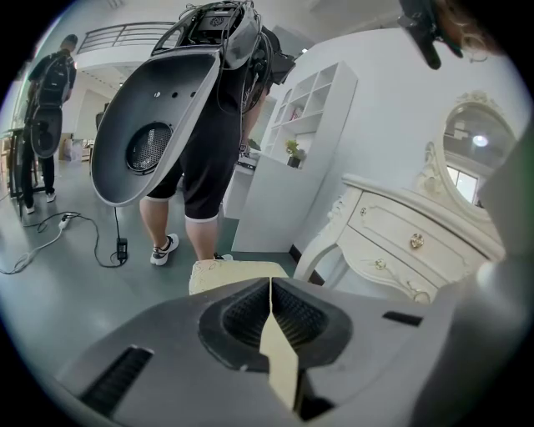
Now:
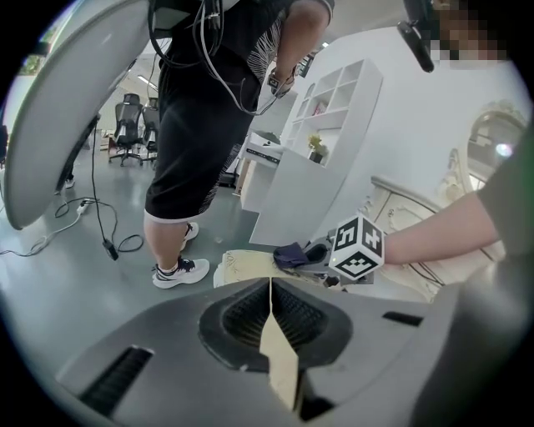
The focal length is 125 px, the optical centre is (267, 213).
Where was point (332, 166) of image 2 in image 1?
[308, 169]
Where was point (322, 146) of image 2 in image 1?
[299, 150]
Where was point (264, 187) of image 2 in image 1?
[245, 193]
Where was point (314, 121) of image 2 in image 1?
[291, 126]
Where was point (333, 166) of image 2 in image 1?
[309, 169]
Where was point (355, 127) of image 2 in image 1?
[329, 129]
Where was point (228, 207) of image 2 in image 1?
hidden
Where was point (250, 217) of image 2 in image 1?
[232, 224]
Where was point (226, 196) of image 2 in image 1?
hidden
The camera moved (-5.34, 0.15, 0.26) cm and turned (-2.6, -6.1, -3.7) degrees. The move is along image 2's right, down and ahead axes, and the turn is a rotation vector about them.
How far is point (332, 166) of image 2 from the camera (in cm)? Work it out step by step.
Same point in image 1: (308, 169)
Lens distortion: too large to triangulate
Depth ≈ 86.3 cm
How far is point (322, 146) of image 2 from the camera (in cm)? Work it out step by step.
Same point in image 1: (299, 150)
Lens distortion: too large to triangulate
Depth ≈ 112.7 cm
